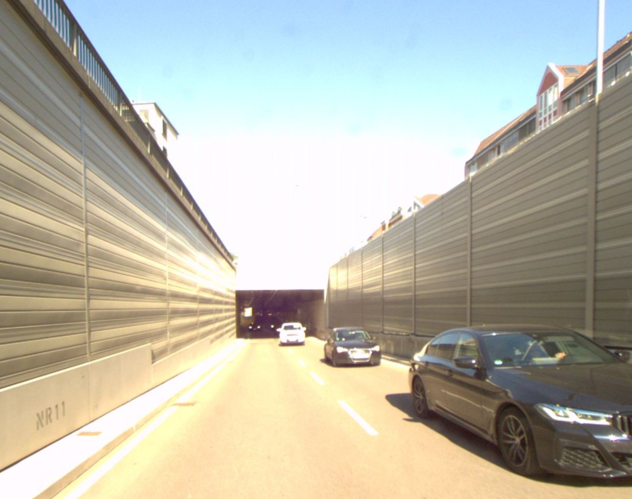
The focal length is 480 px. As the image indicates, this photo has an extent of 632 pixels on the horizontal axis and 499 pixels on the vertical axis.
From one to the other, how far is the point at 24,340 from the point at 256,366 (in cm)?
1471

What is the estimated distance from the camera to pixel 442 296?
51.7 feet

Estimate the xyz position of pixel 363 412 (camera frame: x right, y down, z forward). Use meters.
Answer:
(0.86, 3.08, 8.74)

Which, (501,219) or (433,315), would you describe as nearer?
(501,219)

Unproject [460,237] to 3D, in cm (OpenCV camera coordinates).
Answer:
(403, -23, 1454)

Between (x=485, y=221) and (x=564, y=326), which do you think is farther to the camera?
(x=485, y=221)

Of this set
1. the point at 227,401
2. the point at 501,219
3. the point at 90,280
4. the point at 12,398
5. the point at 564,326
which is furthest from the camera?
the point at 501,219

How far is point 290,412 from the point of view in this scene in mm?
8949

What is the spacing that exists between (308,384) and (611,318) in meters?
7.42

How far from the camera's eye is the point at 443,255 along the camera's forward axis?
15793 mm

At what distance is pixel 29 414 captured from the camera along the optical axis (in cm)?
483

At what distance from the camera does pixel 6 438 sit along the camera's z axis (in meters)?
4.28

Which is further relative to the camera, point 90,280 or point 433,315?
point 433,315

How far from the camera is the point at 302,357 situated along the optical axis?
23.6 m

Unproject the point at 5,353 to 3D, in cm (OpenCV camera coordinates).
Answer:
(-328, 107, 458)

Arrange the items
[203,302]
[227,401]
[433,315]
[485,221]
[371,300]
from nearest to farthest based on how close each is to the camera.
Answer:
[227,401] → [485,221] → [433,315] → [203,302] → [371,300]

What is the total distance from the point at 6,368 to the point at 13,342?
0.99 feet

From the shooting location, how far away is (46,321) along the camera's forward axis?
5582 mm

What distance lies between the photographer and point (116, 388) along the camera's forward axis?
7912mm

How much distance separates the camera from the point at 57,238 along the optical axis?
20.0 ft

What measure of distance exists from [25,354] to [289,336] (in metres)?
30.4

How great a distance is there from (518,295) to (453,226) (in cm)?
438

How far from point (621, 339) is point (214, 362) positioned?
15429mm
